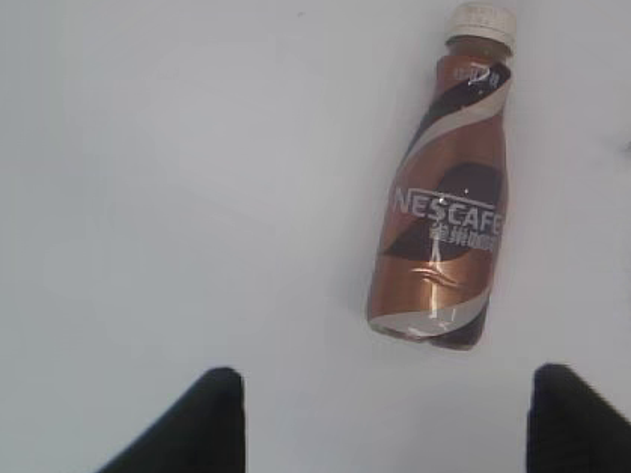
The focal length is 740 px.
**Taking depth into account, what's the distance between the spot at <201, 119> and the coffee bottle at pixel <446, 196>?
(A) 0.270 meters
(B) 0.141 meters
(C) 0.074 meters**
(B) 0.141 meters

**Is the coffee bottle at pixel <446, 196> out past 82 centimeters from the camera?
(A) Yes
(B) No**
(B) No

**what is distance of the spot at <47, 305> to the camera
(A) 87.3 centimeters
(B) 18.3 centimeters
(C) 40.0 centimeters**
(C) 40.0 centimeters

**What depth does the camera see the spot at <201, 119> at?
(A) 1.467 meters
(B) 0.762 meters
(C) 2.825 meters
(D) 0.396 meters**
(D) 0.396 meters

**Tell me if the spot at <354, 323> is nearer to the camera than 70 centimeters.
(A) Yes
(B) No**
(A) Yes

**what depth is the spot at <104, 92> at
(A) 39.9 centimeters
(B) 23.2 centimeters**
(A) 39.9 centimeters

